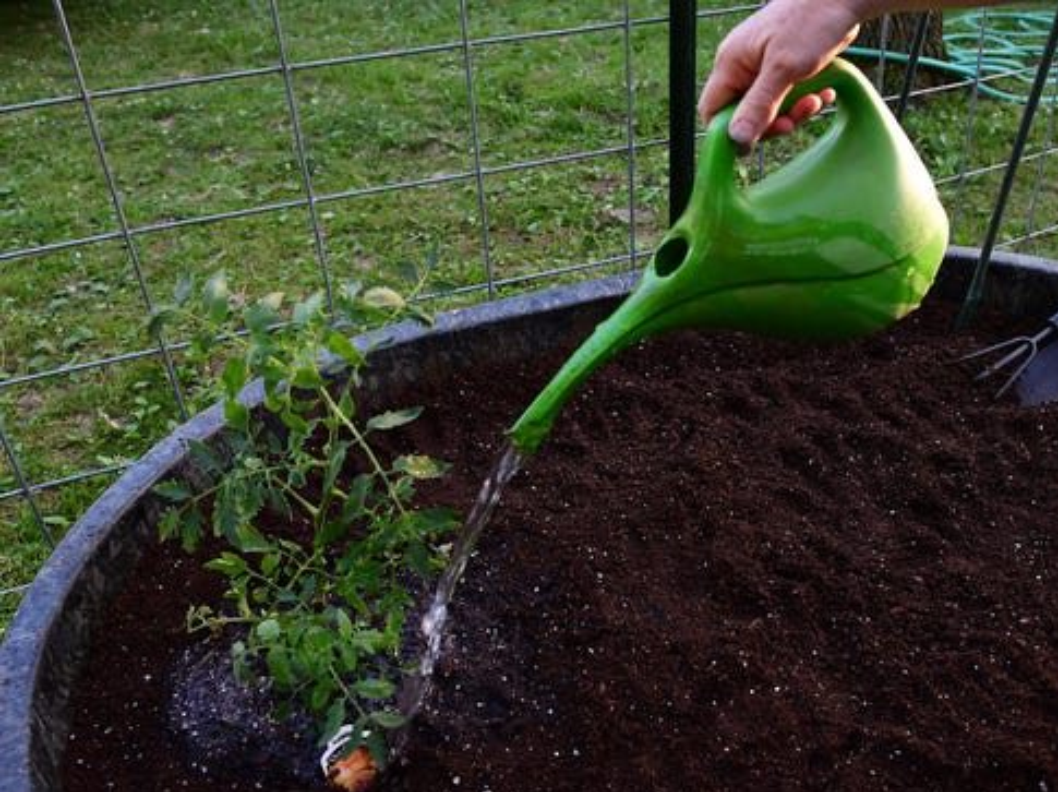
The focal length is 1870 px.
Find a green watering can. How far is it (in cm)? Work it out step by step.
Pixel: (784, 243)
Edge pixels: (509, 435), (919, 160)
Span in pixels = √((919 − 509)² + (435 − 160)²) = 494 px
Actual span ≈ 38.0 cm
Depth = focal length × actual span / span in pixels = 1870 × 38.0 / 494 = 143.8 cm
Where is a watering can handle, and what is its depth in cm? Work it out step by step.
Pixel: (825, 79)
Edge pixels: (699, 166), (869, 84)
Span in pixels = √((869 − 699)² + (166 − 84)²) = 189 px
Actual span ≈ 14.7 cm
Depth = focal length × actual span / span in pixels = 1870 × 14.7 / 189 = 145.4 cm
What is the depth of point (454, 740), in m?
1.47
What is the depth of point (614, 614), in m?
1.55
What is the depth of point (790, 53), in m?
1.36
